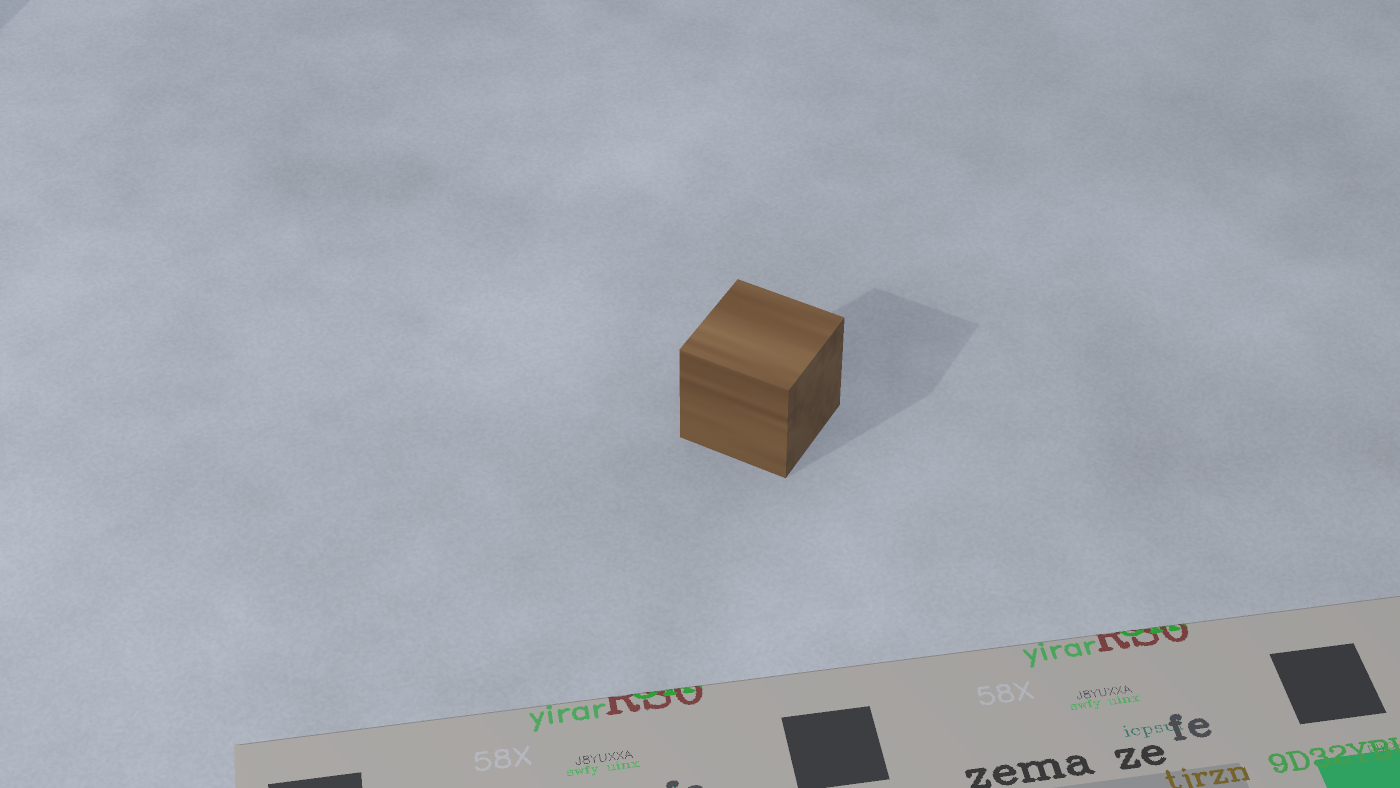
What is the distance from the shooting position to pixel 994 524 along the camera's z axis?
427 mm

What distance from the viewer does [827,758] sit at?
0.277m

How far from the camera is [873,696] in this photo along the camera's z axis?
0.284 metres

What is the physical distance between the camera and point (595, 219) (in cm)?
48.9

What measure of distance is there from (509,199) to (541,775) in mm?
235

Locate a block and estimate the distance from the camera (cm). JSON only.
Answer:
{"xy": [760, 377], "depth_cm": 42.2}

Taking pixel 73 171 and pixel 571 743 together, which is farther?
pixel 73 171

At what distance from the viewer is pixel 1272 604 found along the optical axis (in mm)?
413

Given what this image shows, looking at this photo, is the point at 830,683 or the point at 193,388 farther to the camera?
the point at 193,388

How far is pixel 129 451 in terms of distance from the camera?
440mm

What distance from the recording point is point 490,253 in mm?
481

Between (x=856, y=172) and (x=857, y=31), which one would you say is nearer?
(x=856, y=172)

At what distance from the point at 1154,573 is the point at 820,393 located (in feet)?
0.224

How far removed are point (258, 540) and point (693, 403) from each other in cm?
8.2

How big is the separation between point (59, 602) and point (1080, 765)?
207 mm

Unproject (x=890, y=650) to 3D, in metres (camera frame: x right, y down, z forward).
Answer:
(0.032, 0.044, 0.405)

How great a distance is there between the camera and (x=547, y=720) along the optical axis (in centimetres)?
28.2

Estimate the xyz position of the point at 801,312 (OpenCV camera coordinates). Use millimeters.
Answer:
(19, -15, 435)
